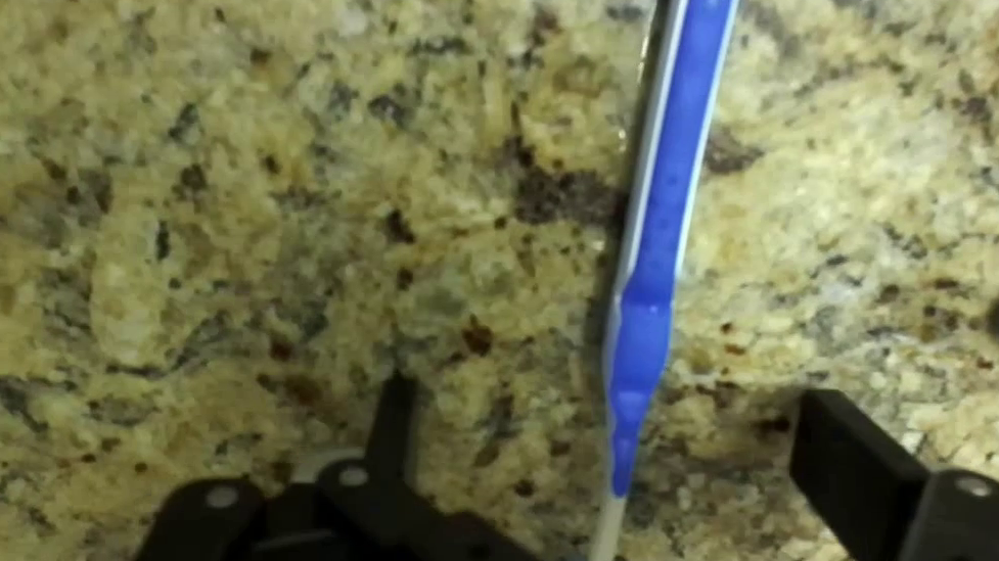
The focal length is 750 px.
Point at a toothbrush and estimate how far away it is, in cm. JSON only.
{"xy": [668, 181], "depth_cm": 13.4}
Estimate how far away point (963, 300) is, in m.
0.155
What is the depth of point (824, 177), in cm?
14.3
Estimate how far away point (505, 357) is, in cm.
15.3
